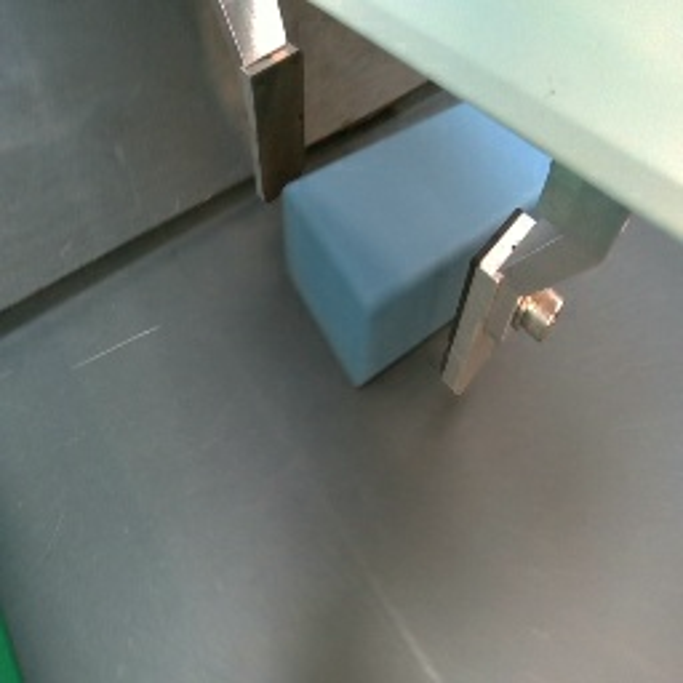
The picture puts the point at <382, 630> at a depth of 0.11 metres.
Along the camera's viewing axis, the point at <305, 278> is 0.15 metres out.
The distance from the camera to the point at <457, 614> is 0.11 metres.
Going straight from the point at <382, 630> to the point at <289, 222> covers 0.10 metres.
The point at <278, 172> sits 0.15 metres from the camera.
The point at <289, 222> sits 0.15 metres from the camera.
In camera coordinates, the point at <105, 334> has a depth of 0.15 metres.
